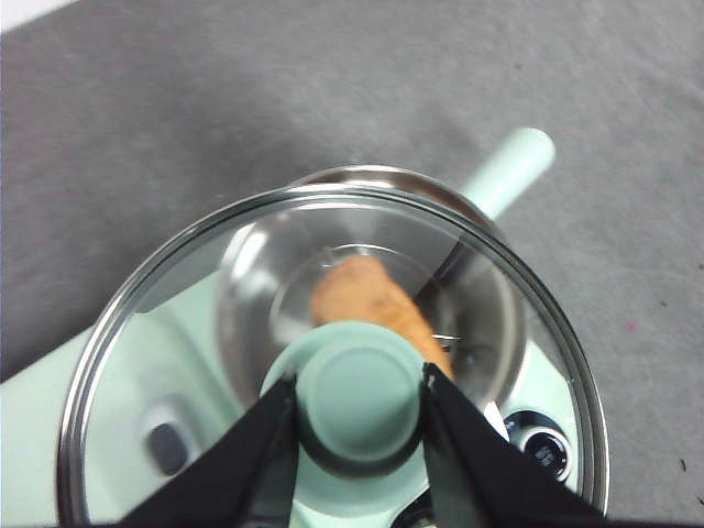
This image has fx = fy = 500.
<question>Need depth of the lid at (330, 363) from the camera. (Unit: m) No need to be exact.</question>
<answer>Approximately 0.11m.</answer>
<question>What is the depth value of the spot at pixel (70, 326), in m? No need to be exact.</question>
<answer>The depth is 0.36m.</answer>
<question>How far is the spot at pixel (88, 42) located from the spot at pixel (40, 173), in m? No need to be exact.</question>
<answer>Estimated: 0.13m.</answer>
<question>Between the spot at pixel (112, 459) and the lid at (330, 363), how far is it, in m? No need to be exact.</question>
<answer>They're about 0.13m apart.</answer>
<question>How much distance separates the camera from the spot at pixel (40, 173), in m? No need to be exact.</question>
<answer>It's 0.40m away.</answer>
